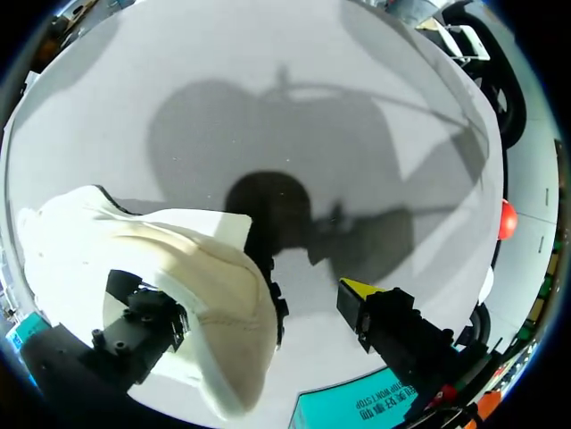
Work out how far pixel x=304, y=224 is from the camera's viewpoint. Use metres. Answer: approximately 0.153 metres
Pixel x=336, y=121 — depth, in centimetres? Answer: approximately 14.3 centimetres
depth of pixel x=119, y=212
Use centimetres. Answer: approximately 12.7 centimetres
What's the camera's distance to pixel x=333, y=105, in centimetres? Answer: approximately 14.0 centimetres
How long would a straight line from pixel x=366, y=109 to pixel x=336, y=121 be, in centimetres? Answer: approximately 3.8 centimetres
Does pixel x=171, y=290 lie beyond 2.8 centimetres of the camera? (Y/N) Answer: Y
